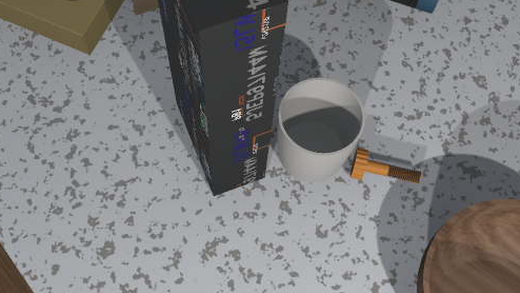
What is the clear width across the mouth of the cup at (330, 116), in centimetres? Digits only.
5.8
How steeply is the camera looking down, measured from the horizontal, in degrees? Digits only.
66
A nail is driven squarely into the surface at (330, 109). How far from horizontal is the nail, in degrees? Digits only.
4
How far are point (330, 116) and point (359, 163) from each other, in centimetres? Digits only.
4.7
